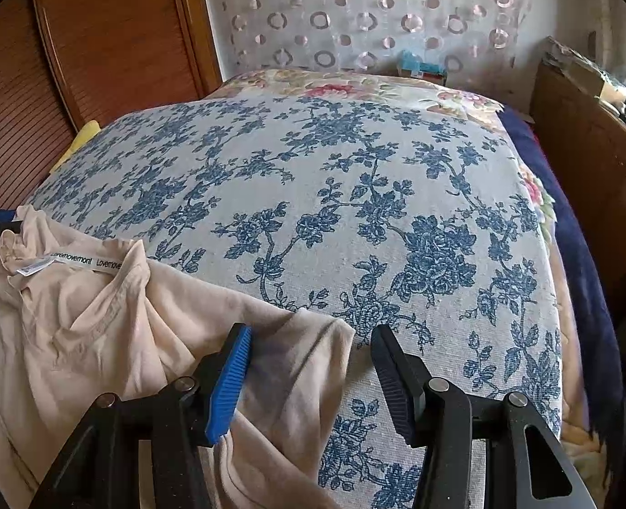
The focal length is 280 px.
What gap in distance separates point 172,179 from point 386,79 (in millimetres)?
1260

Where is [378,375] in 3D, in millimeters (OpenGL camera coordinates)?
(27, -49, -105)

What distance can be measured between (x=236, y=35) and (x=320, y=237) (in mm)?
2330

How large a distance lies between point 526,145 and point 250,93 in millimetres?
1081

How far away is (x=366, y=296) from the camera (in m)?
0.145

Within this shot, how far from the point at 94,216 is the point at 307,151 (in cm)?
21.3

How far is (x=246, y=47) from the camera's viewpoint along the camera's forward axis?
68.08 inches

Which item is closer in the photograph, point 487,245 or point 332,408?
point 332,408

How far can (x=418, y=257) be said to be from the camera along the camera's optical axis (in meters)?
0.156

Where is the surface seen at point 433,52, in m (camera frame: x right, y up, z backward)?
(0.797, 1.348, -1.414)

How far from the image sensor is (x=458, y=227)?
16.5 cm

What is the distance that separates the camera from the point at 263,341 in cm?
12.2

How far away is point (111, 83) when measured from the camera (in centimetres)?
71.4

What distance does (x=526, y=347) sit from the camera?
0.112 m

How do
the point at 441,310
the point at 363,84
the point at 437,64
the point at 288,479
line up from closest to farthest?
the point at 288,479
the point at 441,310
the point at 363,84
the point at 437,64

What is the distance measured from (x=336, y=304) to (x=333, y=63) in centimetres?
208.2

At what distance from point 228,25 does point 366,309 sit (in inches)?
95.15

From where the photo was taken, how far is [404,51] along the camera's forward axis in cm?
148.5

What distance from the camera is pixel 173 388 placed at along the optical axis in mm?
73

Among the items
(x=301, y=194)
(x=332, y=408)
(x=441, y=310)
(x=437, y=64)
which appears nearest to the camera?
(x=332, y=408)

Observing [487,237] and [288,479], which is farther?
[487,237]

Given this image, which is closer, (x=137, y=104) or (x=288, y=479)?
(x=288, y=479)

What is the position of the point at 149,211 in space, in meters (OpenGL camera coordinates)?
(-0.135, 0.036, -0.206)
